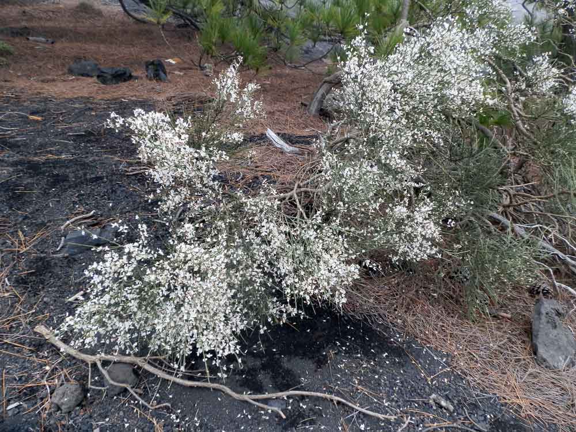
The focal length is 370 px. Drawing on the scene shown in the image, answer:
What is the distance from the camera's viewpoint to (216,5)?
5.05 meters

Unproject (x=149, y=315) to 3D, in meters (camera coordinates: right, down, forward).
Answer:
(-0.73, 0.52, 1.92)

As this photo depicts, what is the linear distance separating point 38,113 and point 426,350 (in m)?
4.67

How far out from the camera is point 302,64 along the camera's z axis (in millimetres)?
8523

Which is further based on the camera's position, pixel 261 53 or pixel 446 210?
pixel 261 53

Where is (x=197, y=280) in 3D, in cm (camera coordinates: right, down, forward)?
(-48, 34, 193)

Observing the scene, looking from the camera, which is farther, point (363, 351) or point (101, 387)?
point (363, 351)

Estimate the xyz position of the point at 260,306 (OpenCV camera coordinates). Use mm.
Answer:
(-166, 546, 2217)

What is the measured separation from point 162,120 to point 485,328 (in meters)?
2.85

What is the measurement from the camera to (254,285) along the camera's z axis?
7.29 feet

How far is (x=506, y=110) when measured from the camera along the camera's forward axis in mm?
3617

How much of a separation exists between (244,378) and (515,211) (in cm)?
292

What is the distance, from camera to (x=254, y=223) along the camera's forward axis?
261 cm

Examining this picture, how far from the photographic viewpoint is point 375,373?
221 centimetres

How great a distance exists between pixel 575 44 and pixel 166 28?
8.87 meters

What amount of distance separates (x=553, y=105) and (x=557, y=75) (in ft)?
2.07

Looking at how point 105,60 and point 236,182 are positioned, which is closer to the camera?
point 236,182

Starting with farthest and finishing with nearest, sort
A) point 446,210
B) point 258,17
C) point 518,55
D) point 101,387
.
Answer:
1. point 258,17
2. point 518,55
3. point 446,210
4. point 101,387

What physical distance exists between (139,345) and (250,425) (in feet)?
2.50

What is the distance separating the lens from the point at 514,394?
2.26 meters

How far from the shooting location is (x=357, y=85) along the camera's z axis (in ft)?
9.60

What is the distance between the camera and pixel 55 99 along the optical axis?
4633 millimetres

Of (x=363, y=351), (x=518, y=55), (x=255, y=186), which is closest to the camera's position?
(x=363, y=351)
